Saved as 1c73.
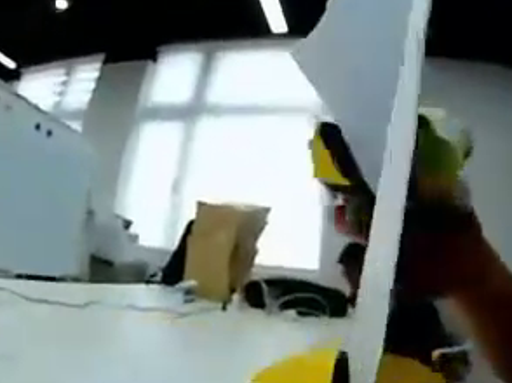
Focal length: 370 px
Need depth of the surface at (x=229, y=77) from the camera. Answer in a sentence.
The depth of the surface at (x=229, y=77) is 2.92 m.
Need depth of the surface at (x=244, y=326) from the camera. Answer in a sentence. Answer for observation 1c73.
The surface at (x=244, y=326) appears at a camera distance of 1.10 m.
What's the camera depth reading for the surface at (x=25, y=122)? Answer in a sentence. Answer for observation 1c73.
The camera's distance to the surface at (x=25, y=122) comes out to 1.12 m.
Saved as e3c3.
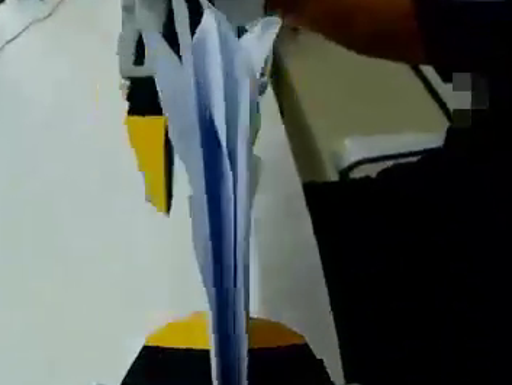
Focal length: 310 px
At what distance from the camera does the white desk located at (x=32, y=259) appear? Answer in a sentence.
The camera is separated from the white desk located at (x=32, y=259) by 0.34 m.
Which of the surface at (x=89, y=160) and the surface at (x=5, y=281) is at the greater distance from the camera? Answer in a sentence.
In terms of distance to the camera, between the surface at (x=89, y=160) and the surface at (x=5, y=281) the larger belongs to the surface at (x=89, y=160).
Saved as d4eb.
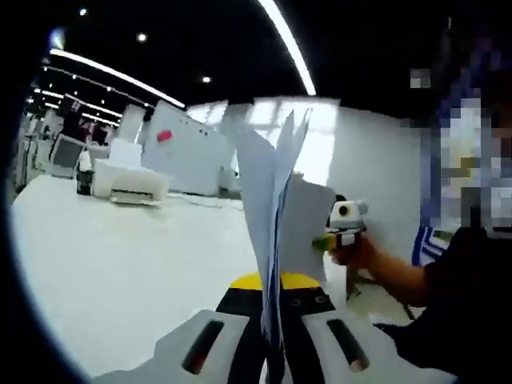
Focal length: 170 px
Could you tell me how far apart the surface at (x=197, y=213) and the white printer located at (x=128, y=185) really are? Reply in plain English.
Straight-line distance, the surface at (x=197, y=213) to the white printer located at (x=128, y=185): 0.38 m.
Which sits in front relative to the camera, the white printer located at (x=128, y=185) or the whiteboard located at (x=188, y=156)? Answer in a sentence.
From the camera's viewpoint, the closer of the white printer located at (x=128, y=185) and the whiteboard located at (x=188, y=156) is the white printer.
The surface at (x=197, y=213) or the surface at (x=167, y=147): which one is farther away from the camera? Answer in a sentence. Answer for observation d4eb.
Looking at the surface at (x=197, y=213) and the surface at (x=167, y=147), the one further back is the surface at (x=167, y=147).
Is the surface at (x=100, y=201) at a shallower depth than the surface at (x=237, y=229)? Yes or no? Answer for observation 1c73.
no
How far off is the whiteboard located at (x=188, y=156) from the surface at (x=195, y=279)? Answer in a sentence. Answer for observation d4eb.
The estimated distance from the whiteboard located at (x=188, y=156) to the surface at (x=195, y=279) is 1.15 m.
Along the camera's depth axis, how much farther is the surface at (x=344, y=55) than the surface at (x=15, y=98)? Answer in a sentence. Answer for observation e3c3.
Along the optical axis, the surface at (x=344, y=55) is offset behind the surface at (x=15, y=98) by 1.28 m.
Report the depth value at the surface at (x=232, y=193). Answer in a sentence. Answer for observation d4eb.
The surface at (x=232, y=193) lies at roughly 2.60 m from the camera.
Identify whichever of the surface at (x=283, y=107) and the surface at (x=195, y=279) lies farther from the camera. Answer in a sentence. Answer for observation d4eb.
Comparing how far the surface at (x=283, y=107) and the surface at (x=195, y=279) are from the camera, the farther is the surface at (x=283, y=107).
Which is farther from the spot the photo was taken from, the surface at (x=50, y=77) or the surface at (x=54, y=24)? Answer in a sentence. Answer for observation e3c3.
Between the surface at (x=50, y=77) and the surface at (x=54, y=24), the one lying at greater depth is the surface at (x=54, y=24).
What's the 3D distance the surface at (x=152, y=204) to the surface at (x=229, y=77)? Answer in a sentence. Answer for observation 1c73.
The surface at (x=229, y=77) lies at a distance from the surface at (x=152, y=204) of about 1.18 m.
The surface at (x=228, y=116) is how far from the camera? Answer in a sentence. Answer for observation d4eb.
The camera depth at the surface at (x=228, y=116) is 3.31 m.
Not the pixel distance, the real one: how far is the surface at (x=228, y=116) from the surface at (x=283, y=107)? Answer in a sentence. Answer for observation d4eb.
A straight line from the surface at (x=228, y=116) to the surface at (x=283, y=107) would be 1.24 m long.
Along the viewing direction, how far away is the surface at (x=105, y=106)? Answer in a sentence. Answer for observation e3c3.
Relative to the camera, the surface at (x=105, y=106) sits at a depth of 0.49 m.
